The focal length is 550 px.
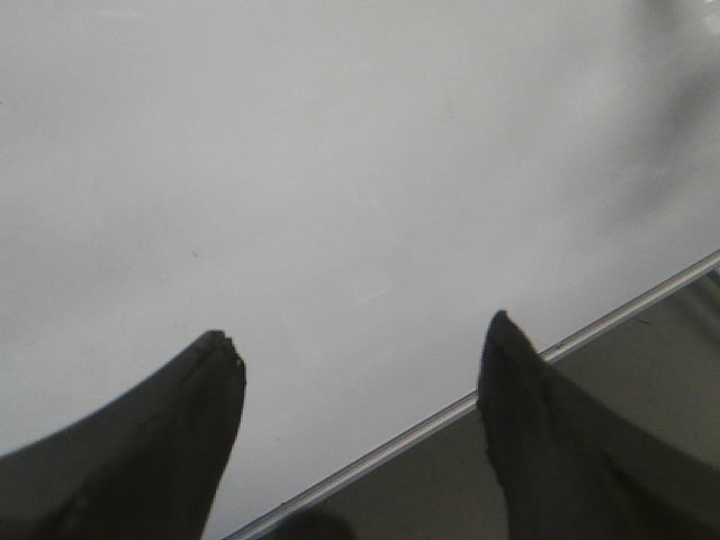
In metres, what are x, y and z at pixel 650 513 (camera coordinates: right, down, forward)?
(0.033, 0.030, 0.063)

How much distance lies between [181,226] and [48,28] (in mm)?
122

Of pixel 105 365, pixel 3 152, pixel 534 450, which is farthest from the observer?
pixel 105 365

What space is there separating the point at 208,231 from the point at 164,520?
271 mm

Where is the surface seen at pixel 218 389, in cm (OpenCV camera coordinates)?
(-2.7, 2.8, 10.6)

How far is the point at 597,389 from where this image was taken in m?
1.15

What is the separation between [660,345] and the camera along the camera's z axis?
117.7 cm

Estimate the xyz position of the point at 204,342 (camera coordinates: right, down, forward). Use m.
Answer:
(-0.030, 0.019, 0.107)

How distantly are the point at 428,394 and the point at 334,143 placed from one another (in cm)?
22.8

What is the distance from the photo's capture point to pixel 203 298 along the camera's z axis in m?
0.36

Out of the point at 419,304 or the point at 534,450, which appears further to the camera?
the point at 419,304

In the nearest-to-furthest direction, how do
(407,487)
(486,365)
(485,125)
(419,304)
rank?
1. (486,365)
2. (485,125)
3. (419,304)
4. (407,487)

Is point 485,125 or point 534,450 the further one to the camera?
point 485,125

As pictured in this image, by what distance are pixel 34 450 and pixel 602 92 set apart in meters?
0.43

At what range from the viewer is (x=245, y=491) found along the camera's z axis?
42.1 cm

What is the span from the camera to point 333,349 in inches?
16.05

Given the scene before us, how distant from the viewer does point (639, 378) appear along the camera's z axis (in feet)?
3.76

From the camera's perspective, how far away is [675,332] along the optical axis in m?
1.19

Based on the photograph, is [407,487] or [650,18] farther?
[407,487]

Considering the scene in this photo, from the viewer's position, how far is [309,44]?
327mm

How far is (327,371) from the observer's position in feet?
1.35

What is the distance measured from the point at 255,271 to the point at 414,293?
0.12 metres

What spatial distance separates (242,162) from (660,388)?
110.1cm
